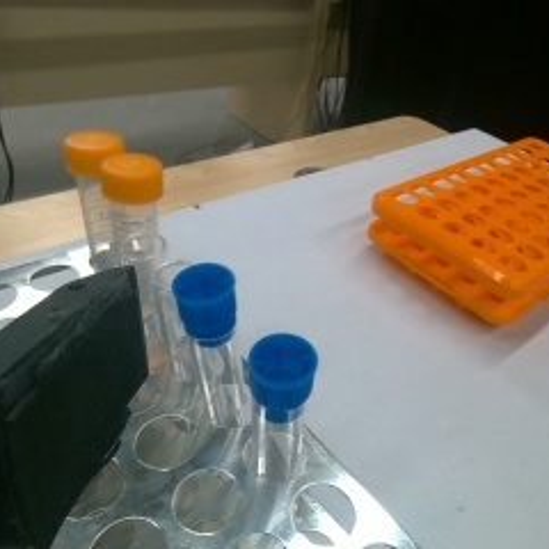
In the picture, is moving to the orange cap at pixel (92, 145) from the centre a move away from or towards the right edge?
Away from
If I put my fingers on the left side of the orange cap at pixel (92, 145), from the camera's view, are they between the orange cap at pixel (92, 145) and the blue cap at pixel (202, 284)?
No
